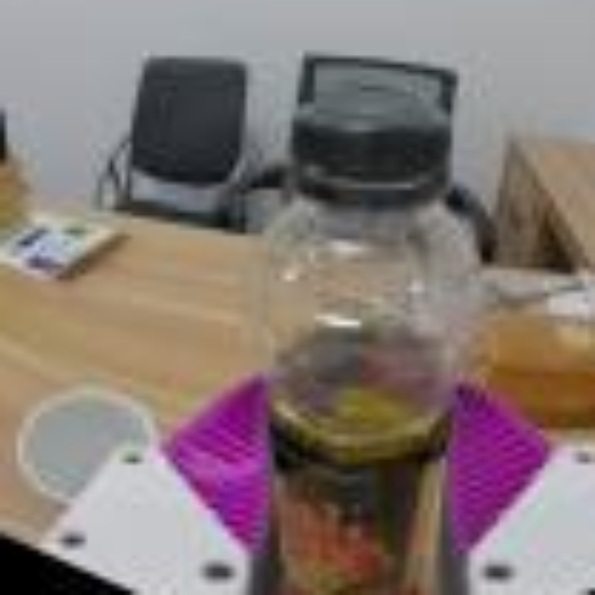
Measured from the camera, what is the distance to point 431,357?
100 mm

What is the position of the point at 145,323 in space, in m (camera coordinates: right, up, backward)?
(-0.156, -0.031, -0.501)

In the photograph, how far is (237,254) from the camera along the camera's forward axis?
2.048 ft

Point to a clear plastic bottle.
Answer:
[357, 323]

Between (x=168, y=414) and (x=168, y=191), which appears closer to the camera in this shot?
(x=168, y=414)

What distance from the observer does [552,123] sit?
4.775ft

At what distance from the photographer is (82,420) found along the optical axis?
298 millimetres

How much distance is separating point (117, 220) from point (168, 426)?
0.391m

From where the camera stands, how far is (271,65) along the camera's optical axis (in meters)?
1.564

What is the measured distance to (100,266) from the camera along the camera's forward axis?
58.2cm

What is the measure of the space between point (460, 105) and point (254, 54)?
727mm

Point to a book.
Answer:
(48,248)

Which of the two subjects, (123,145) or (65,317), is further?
(123,145)

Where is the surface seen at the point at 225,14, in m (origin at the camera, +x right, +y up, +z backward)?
(-0.271, 0.942, -1.496)

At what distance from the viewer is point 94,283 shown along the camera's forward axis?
0.553 metres

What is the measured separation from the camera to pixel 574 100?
1393 millimetres

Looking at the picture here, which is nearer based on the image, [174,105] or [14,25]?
[174,105]

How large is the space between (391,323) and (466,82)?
1.614 meters

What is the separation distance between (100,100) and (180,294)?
5.190 feet

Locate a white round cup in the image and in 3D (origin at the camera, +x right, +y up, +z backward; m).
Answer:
(82, 443), at (-0.143, -0.103, -0.301)
